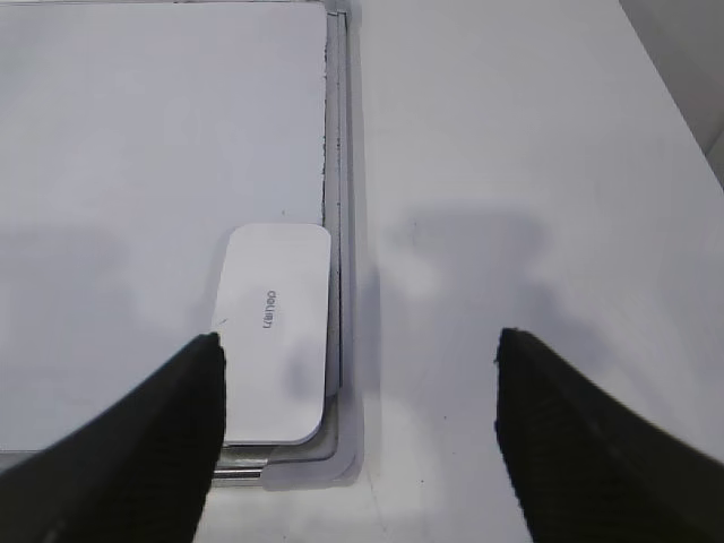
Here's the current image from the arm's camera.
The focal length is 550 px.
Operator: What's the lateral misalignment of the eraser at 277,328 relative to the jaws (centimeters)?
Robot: 4.0 to the left
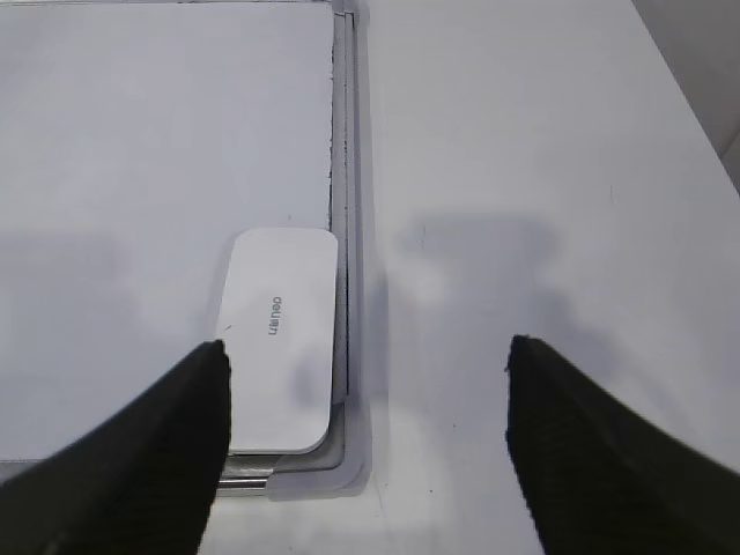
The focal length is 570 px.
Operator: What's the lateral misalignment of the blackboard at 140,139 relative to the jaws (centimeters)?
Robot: 16.2 to the left
